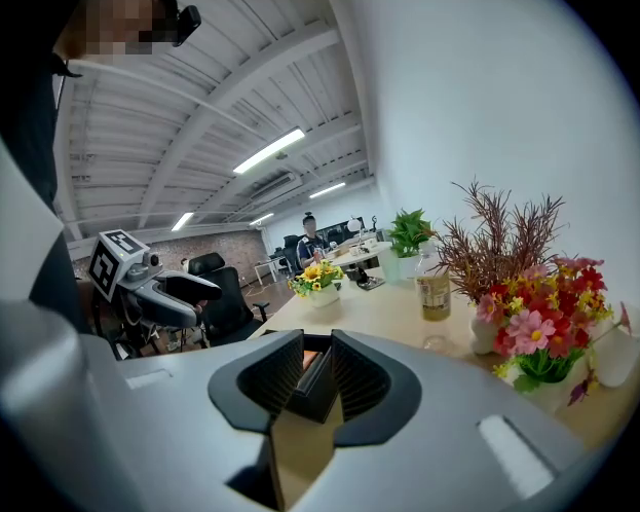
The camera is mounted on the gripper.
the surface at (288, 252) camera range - 2.57m
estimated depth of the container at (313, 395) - 0.17m
